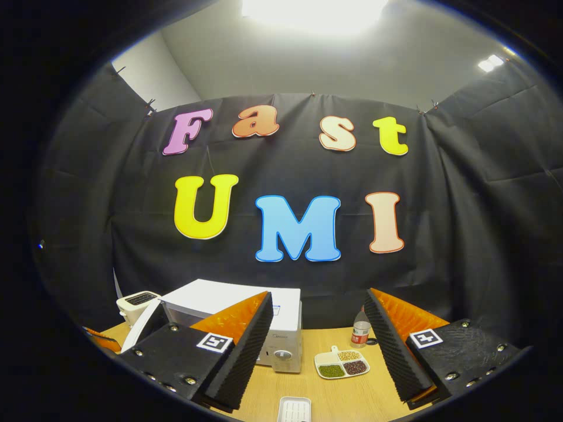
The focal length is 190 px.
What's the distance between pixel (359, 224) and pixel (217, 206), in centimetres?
58.8 centimetres
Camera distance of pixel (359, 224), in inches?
28.7 inches
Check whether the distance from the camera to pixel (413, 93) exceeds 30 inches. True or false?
true
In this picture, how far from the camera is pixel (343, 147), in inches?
30.4 inches
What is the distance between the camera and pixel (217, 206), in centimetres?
73.8 centimetres
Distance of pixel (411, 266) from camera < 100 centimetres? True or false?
true
